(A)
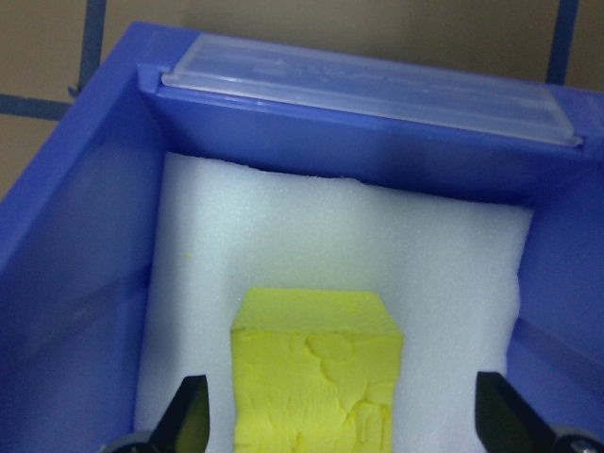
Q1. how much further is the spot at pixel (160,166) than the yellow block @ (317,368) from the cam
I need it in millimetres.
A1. Along the optical axis, the spot at pixel (160,166) is offset behind the yellow block @ (317,368) by 50 mm.

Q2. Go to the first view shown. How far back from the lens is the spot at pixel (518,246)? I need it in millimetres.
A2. The range from the camera to the spot at pixel (518,246) is 201 mm.

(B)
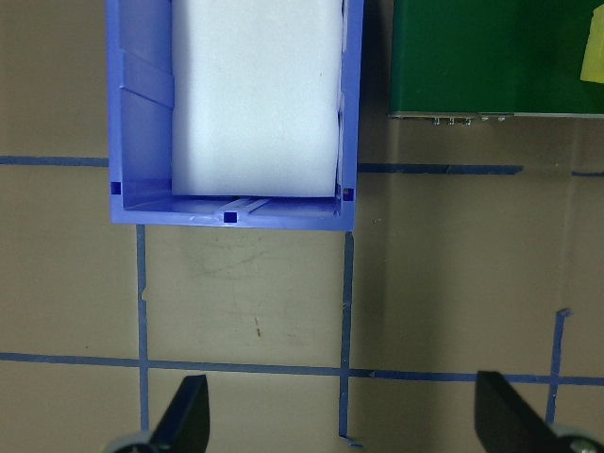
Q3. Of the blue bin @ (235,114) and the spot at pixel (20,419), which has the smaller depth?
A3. Of the blue bin @ (235,114) and the spot at pixel (20,419), the shallower in depth is the blue bin @ (235,114).

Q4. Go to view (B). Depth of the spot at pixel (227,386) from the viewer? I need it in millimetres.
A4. The spot at pixel (227,386) lies at roughly 523 mm from the camera.

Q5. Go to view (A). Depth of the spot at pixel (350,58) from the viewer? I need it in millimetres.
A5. The spot at pixel (350,58) sits 194 mm from the camera.

